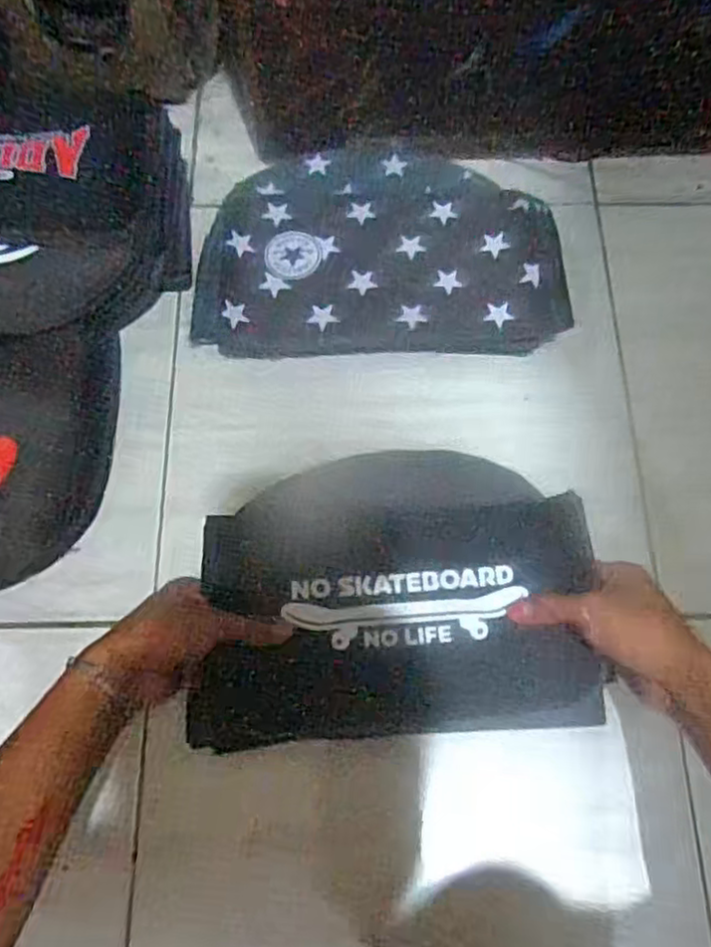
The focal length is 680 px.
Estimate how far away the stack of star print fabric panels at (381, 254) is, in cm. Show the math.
Edge pixels: (199, 257), (561, 249)
Real size ~ 33.0 cm
Apparent size = sqrt((561 - 199)**2 + (257 - 249)**2) = 362 px
Depth = focal length * real size / apparent size = 680 * 33.0 / 362 = 62.0 cm
